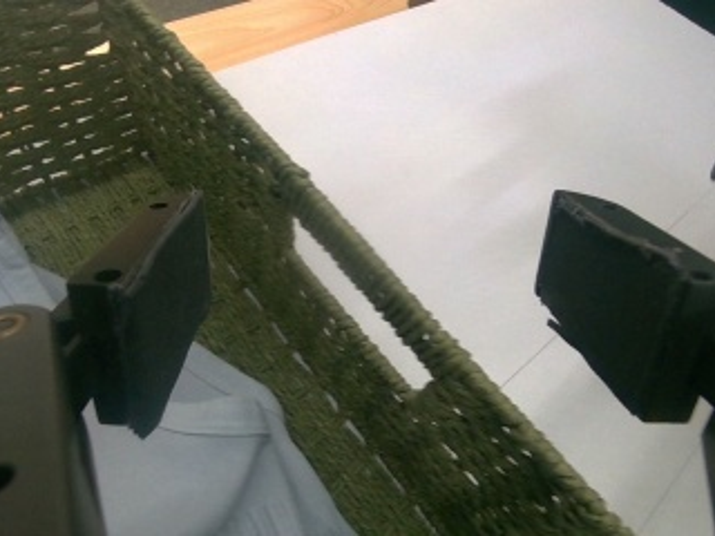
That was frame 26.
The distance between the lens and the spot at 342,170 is 33.5 centimeters.
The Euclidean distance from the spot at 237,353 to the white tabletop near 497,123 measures 27.9 centimeters.
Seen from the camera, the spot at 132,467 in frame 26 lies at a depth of 16.4 centimeters.
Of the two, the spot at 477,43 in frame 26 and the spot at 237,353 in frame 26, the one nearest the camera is the spot at 237,353 in frame 26.
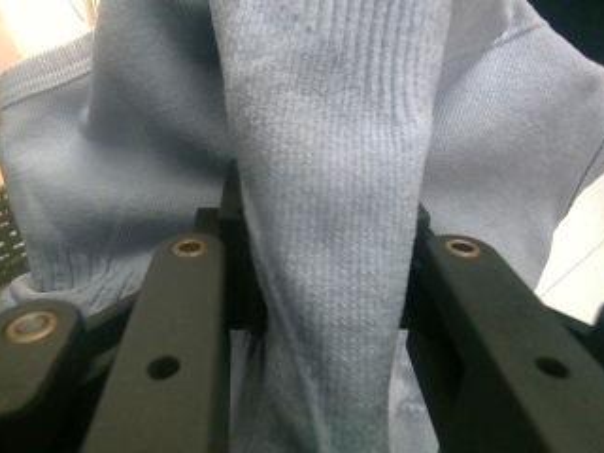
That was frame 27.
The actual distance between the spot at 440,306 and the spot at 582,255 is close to 38.8 centimeters.
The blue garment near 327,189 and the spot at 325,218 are 0.5 centimeters apart.
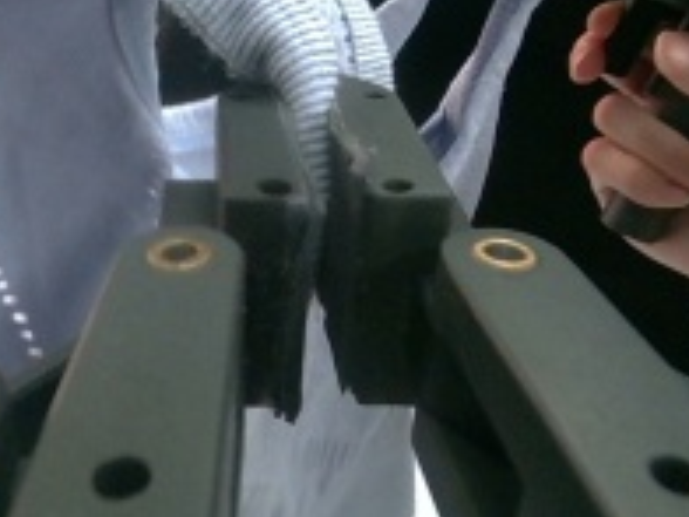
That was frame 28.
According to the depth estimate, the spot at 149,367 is 6.0 centimeters from the camera.
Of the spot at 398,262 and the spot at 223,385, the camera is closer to the spot at 223,385.
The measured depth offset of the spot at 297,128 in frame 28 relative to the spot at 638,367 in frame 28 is 3.8 centimeters.
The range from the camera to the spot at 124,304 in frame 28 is 6.7 centimeters.
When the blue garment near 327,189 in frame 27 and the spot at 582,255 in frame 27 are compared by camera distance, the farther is the spot at 582,255 in frame 27.
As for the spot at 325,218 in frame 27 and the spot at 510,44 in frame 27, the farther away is the spot at 510,44 in frame 27.
